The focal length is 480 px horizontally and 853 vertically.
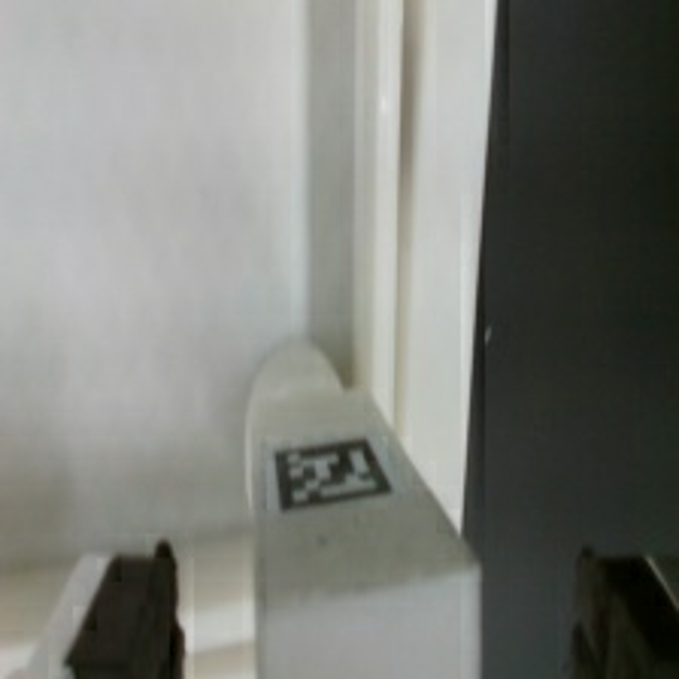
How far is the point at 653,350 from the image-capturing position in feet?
0.641

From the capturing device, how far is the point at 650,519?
206 millimetres

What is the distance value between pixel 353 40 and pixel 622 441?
143 millimetres

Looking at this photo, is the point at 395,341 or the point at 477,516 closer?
the point at 395,341

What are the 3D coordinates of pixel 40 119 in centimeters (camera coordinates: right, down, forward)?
(-8.4, -3.3, 13.3)

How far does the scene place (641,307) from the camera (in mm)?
191

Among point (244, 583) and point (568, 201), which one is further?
point (568, 201)

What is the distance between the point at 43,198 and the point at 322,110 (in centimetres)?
8.1

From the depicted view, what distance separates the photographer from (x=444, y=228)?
13.6 centimetres

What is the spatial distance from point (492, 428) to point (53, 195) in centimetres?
15.2

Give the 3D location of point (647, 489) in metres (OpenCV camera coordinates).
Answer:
(0.128, 0.037, 0.203)

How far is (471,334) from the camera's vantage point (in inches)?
5.58

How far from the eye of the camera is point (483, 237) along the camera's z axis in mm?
171

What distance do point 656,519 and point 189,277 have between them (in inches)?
7.83

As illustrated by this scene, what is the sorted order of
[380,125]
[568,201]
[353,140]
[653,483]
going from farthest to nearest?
[653,483] > [568,201] > [353,140] > [380,125]

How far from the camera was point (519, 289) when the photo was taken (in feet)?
0.582

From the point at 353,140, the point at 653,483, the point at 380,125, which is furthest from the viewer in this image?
the point at 653,483

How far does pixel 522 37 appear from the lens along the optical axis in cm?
16.6

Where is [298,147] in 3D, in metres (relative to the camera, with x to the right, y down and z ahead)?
(-0.014, -0.033, 0.151)

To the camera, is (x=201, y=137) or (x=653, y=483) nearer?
(x=201, y=137)

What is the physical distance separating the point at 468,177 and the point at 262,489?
3.15 inches

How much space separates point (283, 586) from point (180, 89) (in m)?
0.103

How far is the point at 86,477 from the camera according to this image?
146 mm
